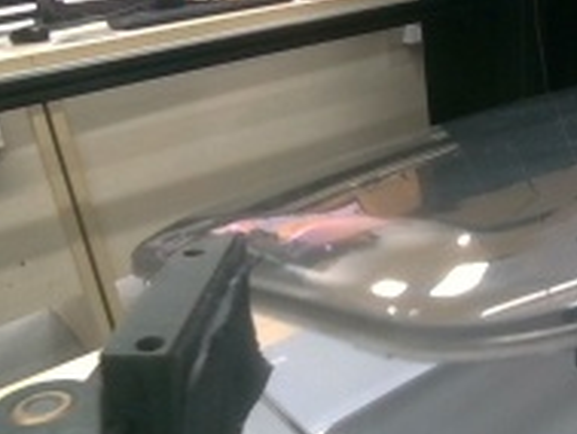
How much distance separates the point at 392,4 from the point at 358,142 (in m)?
0.524

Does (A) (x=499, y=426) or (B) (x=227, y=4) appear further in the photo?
(B) (x=227, y=4)

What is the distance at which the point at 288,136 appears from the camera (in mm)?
1606

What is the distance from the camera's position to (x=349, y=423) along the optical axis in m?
0.267

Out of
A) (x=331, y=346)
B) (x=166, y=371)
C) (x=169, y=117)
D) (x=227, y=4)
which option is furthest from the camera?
(x=227, y=4)

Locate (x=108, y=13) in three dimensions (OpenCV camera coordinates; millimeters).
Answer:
(-421, -479, 1625)

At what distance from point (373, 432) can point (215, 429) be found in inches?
7.49

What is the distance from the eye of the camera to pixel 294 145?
1623 millimetres

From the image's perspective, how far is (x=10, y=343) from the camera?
5.582 ft

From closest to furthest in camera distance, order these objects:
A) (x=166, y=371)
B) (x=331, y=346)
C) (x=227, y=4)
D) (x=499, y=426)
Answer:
(x=166, y=371) < (x=499, y=426) < (x=331, y=346) < (x=227, y=4)

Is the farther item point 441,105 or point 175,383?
point 441,105

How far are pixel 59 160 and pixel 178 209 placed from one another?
0.934 ft

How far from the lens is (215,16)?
1.541 meters

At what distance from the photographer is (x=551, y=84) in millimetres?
1373

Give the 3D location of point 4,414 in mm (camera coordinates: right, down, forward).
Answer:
(-29, 20, 70)

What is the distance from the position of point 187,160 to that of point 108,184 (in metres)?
0.179

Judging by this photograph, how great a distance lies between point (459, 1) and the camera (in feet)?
4.236

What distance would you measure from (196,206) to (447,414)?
1.313m

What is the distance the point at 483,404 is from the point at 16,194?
47.42 inches

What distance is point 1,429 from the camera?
6.8 centimetres

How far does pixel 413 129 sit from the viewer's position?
1.796 metres

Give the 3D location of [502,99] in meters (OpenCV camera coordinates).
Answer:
(0.468, -0.257, 1.416)

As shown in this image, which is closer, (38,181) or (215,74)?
(38,181)
